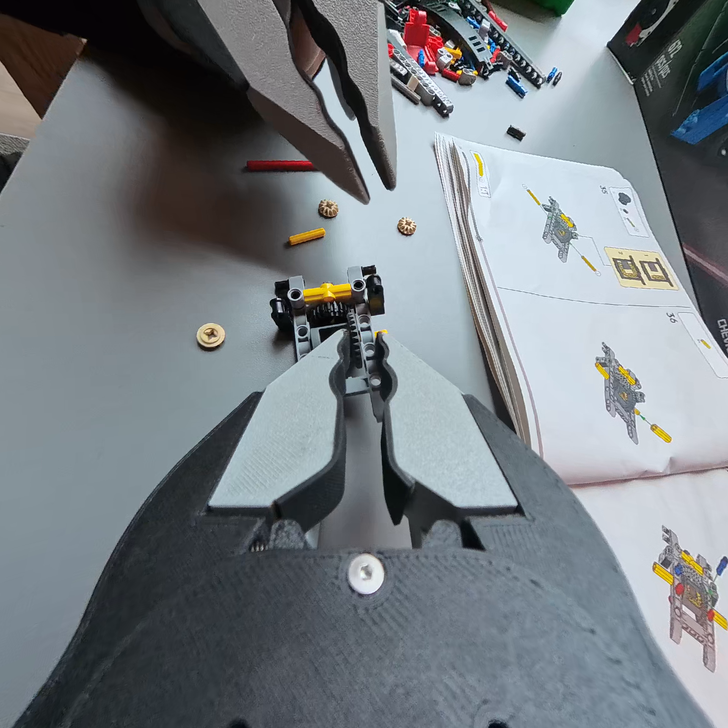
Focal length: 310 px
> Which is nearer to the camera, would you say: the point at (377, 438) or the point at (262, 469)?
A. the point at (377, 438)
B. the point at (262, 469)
B
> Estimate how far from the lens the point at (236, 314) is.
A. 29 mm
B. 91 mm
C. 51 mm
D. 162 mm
D
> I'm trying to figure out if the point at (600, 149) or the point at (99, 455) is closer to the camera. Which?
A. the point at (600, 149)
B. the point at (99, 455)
B
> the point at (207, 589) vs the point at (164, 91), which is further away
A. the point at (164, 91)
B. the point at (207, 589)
A
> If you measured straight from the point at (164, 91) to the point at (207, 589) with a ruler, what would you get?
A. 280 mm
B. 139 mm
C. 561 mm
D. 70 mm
A
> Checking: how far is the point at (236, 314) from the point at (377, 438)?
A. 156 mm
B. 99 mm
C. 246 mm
B
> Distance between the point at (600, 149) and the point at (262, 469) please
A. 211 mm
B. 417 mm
B
